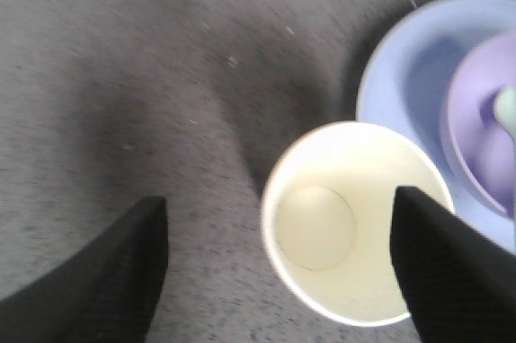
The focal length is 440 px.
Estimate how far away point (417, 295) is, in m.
0.099
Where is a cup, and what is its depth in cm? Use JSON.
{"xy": [357, 222], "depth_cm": 31.5}
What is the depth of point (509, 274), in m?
0.077
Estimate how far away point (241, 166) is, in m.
0.326
